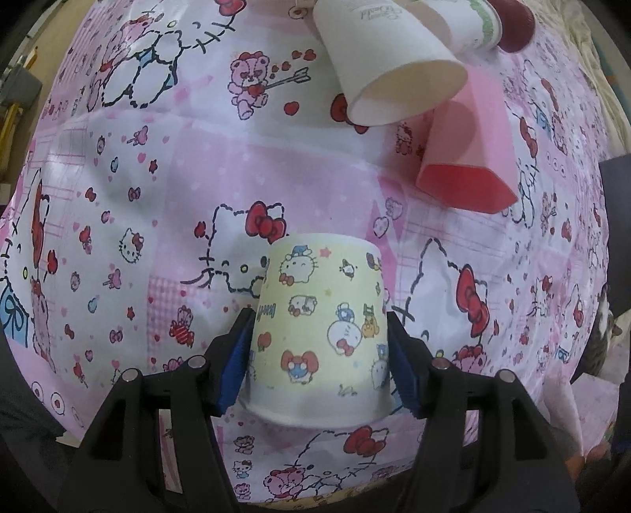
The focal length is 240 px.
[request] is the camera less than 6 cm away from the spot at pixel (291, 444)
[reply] No.
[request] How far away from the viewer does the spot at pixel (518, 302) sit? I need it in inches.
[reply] 7
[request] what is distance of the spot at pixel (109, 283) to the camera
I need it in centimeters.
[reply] 10
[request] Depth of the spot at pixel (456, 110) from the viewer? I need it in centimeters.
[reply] 11
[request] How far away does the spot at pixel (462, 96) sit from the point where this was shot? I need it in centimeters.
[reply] 11
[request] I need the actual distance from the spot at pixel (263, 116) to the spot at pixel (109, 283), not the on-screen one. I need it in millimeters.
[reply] 132
